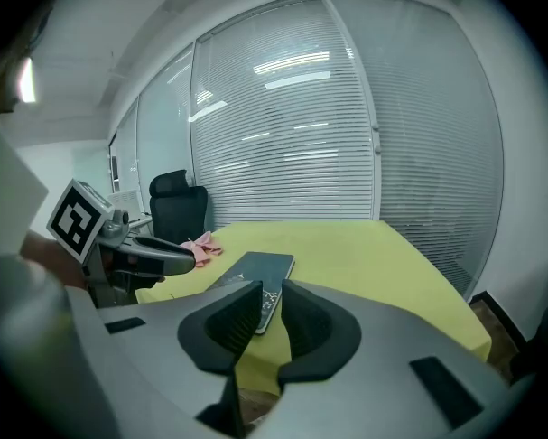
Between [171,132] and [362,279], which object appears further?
[171,132]

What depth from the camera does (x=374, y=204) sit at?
537mm

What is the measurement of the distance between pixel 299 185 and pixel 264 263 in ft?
1.433

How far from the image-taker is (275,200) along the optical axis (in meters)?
0.700

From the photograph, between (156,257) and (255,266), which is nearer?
(156,257)

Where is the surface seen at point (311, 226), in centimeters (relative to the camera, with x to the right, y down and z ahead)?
(16.3, 3.1, 58.8)

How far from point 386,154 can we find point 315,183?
0.368 metres

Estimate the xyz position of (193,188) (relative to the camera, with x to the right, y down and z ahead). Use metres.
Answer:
(-0.525, -0.198, 0.802)

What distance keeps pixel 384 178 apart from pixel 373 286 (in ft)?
1.746

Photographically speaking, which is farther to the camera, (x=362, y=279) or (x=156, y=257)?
(x=362, y=279)

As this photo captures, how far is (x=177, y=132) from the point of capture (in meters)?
0.799

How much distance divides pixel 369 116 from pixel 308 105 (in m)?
0.288

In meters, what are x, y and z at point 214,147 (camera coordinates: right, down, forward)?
(-0.369, -0.438, 0.737)

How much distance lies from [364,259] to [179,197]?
3.327ft

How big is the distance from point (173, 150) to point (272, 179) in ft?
2.838

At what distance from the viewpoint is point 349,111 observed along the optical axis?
460mm

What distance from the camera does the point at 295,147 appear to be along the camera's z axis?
59.2 cm

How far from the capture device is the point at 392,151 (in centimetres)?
45.6

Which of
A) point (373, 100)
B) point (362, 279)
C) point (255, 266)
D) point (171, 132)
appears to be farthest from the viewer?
point (171, 132)

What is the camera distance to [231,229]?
65.4 cm

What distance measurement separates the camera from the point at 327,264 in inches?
12.39

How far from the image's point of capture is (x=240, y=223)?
0.753 metres

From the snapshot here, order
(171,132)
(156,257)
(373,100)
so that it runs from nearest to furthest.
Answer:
(156,257)
(373,100)
(171,132)
